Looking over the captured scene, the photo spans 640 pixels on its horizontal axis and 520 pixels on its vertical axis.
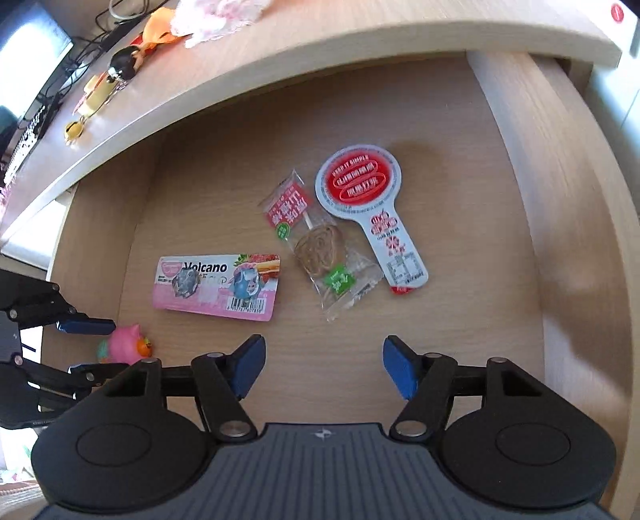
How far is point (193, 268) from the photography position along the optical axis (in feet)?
0.735

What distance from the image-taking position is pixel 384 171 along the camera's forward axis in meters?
0.185

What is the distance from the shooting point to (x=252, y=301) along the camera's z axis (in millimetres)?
199

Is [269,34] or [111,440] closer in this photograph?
[111,440]

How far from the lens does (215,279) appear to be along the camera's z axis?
21.4cm

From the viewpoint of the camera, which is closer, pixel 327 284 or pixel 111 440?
pixel 111 440

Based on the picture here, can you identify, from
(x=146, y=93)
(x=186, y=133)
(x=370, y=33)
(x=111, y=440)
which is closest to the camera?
(x=111, y=440)

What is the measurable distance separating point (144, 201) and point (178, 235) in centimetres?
8.7

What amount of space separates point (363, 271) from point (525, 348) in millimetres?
112

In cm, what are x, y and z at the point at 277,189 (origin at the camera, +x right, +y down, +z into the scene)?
(-3.7, -6.5, 22.3)

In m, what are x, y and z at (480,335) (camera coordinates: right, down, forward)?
(0.089, 0.035, 0.159)

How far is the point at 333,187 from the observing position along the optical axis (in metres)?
0.197

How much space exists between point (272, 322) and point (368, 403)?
83 mm

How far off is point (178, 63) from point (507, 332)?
10.23 inches

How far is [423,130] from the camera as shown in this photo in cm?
19.9

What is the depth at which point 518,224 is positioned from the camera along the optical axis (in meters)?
0.164

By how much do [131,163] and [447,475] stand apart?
35.6 centimetres

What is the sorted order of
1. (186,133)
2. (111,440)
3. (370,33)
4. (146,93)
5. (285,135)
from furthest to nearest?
1. (186,133)
2. (285,135)
3. (146,93)
4. (370,33)
5. (111,440)

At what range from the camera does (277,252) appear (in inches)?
8.36

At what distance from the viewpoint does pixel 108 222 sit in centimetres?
24.3

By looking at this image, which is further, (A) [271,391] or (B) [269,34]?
(A) [271,391]

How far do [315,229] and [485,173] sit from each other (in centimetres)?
12.3

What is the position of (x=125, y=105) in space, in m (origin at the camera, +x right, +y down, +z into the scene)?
(-0.140, -0.118, 0.153)
